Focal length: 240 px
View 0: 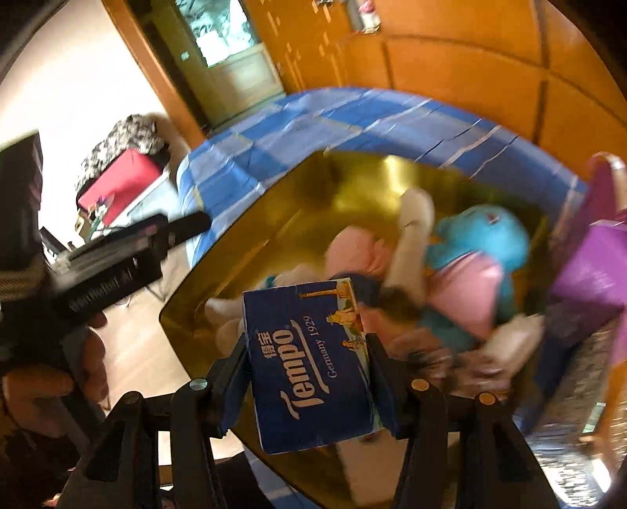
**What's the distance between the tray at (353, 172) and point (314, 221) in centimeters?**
7.9 centimeters

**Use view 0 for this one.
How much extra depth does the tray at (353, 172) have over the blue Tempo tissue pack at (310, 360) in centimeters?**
Depth difference is 18.1 centimeters.

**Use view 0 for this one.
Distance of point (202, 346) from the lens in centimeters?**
Roughly 22.7 centimeters.

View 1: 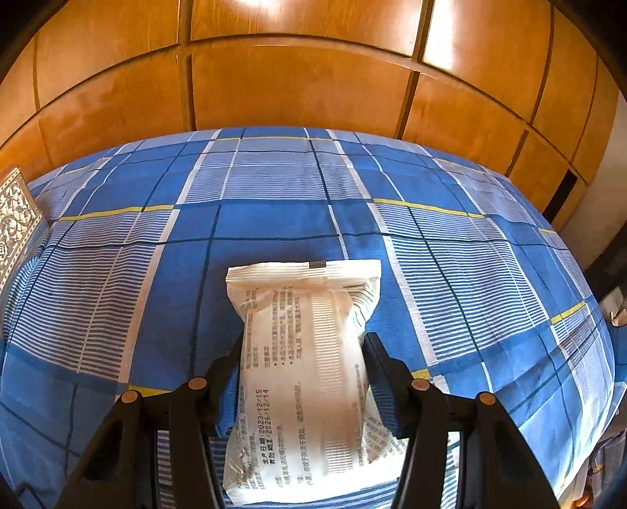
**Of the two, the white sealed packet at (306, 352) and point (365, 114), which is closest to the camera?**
The white sealed packet at (306, 352) is closer to the camera.

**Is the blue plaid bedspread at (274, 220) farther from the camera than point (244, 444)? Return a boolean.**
true

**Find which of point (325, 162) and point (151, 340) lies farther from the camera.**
Point (325, 162) is the farther one.

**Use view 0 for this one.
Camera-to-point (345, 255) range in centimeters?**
That's 18.5 centimeters.

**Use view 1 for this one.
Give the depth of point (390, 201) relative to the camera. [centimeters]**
22.2 centimeters or so.

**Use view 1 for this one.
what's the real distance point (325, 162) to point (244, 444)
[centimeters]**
That's roughly 27.3 centimeters.

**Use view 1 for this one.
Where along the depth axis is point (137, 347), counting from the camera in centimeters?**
About 10.6 centimeters.

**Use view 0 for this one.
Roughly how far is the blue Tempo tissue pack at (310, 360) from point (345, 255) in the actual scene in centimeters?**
I get 10.8 centimeters.

